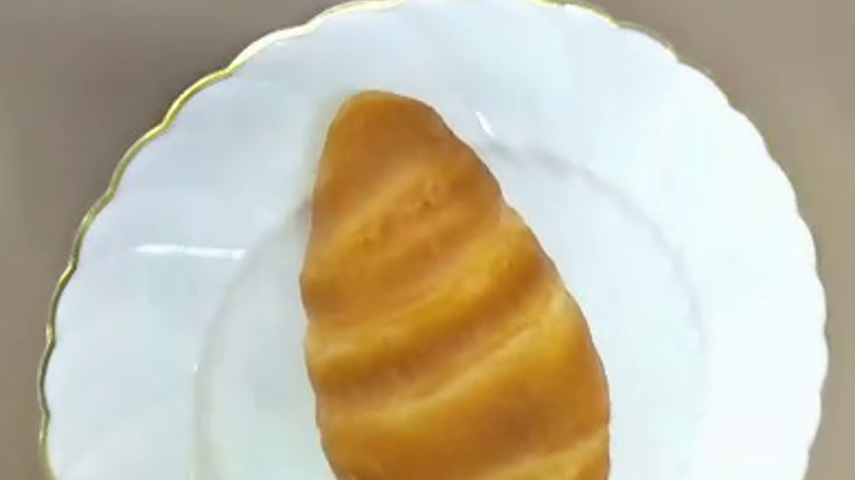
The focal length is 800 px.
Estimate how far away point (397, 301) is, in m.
0.168
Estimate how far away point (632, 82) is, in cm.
18.5
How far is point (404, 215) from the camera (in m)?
0.166
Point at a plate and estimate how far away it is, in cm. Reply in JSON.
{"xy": [130, 362], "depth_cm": 19.0}
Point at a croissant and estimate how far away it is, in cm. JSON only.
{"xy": [452, 371], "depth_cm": 16.8}
